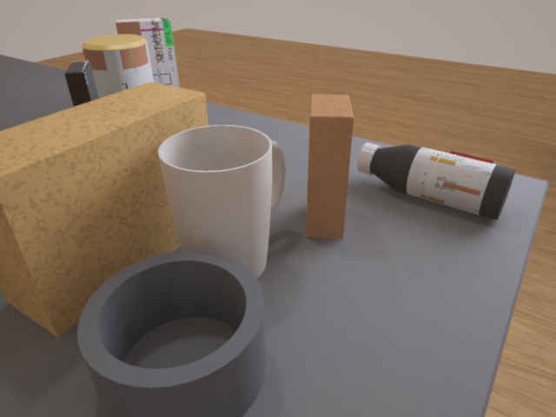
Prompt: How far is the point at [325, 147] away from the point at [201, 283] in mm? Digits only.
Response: 130

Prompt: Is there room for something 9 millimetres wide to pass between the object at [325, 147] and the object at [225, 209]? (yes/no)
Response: yes

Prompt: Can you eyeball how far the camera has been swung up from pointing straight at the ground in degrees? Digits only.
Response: 57

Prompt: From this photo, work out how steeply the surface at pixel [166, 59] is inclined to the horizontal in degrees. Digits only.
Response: 90

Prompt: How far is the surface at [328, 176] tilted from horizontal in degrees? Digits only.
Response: 90

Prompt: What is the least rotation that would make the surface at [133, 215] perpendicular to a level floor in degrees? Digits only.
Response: 0

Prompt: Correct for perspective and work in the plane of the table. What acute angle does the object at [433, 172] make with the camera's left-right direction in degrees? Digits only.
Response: 35

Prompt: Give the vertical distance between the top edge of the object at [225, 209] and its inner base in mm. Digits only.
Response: 94

